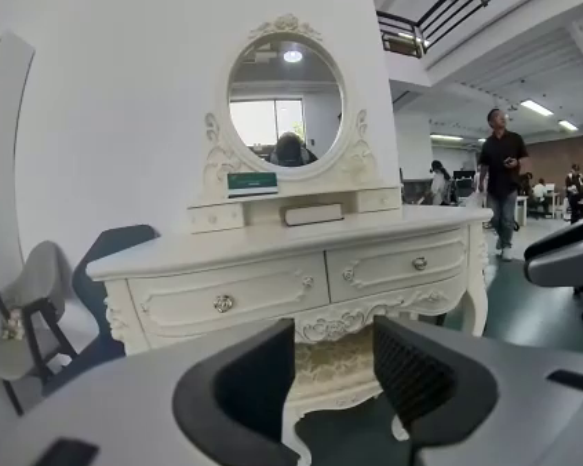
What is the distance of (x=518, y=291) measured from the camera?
38.90 inches

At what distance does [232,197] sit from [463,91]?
3532mm

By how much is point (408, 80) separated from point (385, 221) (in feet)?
8.766

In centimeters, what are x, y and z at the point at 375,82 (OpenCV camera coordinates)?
(31.8, -61.7, 67.4)

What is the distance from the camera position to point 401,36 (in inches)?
74.40

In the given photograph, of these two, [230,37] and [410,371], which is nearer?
[410,371]

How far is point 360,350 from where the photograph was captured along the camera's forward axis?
0.476 m

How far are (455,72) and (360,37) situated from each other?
84.01 inches

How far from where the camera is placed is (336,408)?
41.0 centimetres

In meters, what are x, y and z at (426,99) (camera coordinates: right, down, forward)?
(1.940, -2.009, 2.323)

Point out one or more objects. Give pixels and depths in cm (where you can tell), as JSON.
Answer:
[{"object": "grey chair", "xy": [22, 308]}, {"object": "oval mirror", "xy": [285, 102]}, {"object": "stool", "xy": [335, 372], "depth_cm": 43.2}, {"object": "dressing table", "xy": [292, 273], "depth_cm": 38.2}]

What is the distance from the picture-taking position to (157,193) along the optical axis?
2.177ft

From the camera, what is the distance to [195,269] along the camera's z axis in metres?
0.346

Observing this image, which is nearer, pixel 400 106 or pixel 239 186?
pixel 239 186

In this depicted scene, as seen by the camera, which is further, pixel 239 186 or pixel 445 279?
pixel 239 186

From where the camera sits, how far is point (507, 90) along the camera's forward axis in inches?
66.51

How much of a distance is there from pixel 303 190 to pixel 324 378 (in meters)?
0.535

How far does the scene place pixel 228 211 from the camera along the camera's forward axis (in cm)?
59.4
